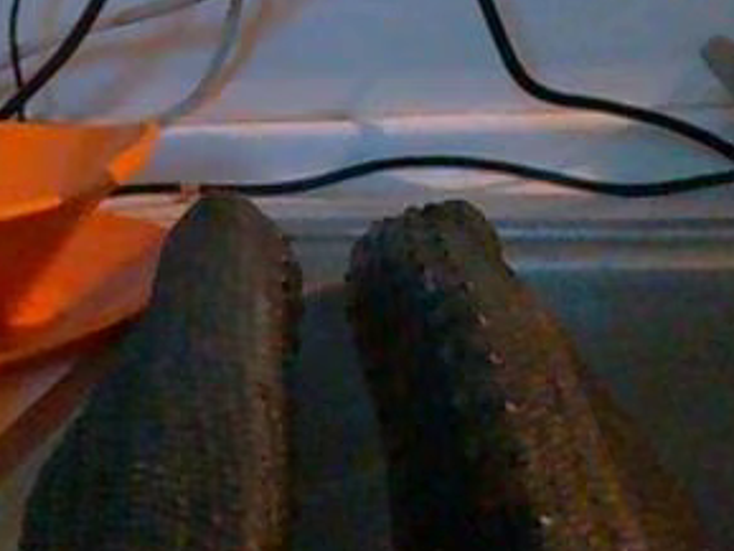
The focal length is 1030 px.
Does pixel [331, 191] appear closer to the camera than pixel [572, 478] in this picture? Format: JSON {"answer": false}
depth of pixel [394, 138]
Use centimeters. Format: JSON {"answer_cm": 49}
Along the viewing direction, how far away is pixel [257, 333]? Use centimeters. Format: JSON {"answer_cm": 8}
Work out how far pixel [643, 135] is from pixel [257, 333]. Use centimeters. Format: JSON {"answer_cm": 42}
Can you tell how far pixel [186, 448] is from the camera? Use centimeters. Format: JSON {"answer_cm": 6}
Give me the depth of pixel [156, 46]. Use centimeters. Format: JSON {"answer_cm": 50}
